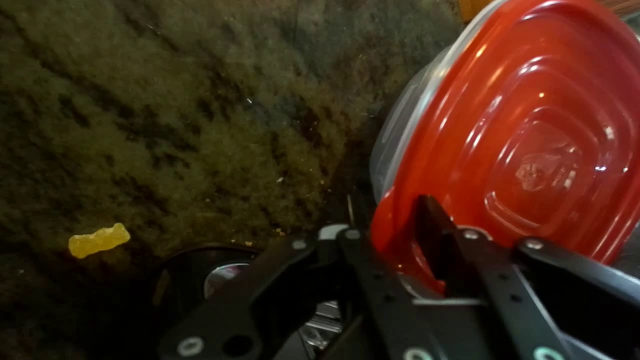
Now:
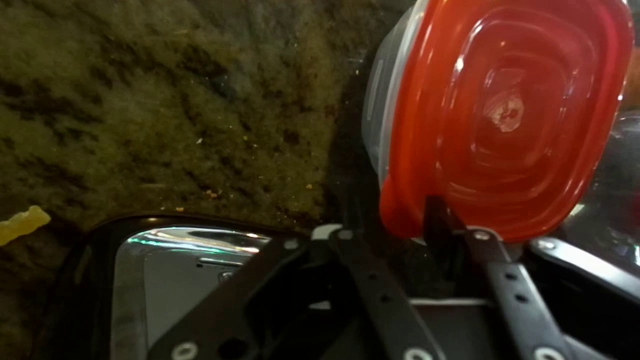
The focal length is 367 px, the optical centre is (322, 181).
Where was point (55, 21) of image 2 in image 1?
[177, 54]
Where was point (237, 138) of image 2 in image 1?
[314, 181]
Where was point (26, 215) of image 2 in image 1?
[110, 231]
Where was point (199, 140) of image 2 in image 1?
[279, 179]
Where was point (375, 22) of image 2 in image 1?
hidden
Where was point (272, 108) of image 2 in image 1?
[352, 156]
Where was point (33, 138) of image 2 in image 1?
[132, 159]
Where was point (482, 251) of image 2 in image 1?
on the gripper
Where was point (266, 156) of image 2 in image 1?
[338, 201]
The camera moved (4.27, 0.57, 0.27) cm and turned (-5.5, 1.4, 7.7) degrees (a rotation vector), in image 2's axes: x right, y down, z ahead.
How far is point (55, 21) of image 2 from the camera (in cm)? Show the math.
Match in image 1: (177, 54)
Lens distortion: small
Corrected for the turn = (177, 54) rotated by (5.5, -1.4, -7.7) degrees = (142, 34)
Shift in x = 142 - 55 = 87 px
Pixels from centre = 142 - 322 = -180 px
Depth = (focal length · move right - pixels from centre · move ahead) / shift = (367 · 4.27 - (-180) · 0.27) / 87 = (1567.09 - (-48.6)) / 87 = 1615.69 / 87 = 18.6 cm
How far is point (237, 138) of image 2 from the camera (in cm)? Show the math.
Match in image 1: (314, 181)
Lens distortion: small
Corrected for the turn = (314, 181) rotated by (5.5, -1.4, -7.7) degrees = (303, 147)
Shift in x = 303 - 237 = 66 px
Pixels from centre = 303 - 322 = -19 px
Depth = (focal length · move right - pixels from centre · move ahead) / shift = (367 · 4.27 - (-19) · 0.27) / 66 = (1567.09 - (-5.13)) / 66 = 1572.22 / 66 = 23.8 cm
